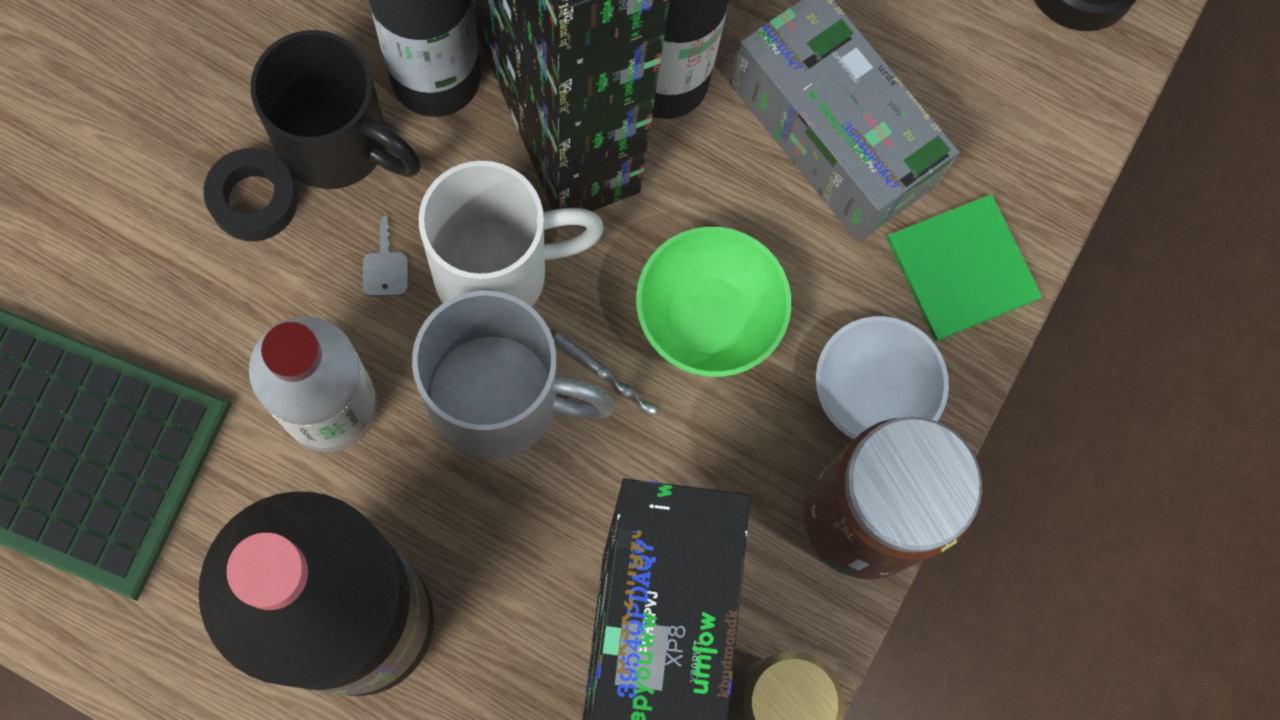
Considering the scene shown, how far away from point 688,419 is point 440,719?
237 mm

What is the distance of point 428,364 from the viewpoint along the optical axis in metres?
0.916

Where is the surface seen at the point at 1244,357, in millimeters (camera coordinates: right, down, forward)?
(667, -3, 1687)

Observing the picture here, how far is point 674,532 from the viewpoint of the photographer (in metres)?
0.646

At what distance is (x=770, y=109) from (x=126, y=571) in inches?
19.17

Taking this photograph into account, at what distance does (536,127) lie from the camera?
2.986ft

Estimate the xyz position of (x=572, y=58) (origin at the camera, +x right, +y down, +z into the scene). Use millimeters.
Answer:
(-33, -147, 747)

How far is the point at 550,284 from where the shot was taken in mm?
976

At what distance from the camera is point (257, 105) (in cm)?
90.7

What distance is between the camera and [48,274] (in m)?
0.961

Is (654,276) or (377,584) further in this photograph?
(654,276)

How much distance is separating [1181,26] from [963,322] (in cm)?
26.8

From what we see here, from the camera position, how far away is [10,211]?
0.969 meters

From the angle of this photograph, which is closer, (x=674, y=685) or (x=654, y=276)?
(x=674, y=685)

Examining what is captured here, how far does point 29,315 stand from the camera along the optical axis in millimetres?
954

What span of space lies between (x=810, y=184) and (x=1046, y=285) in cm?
16.7

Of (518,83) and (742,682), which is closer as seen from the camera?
(742,682)
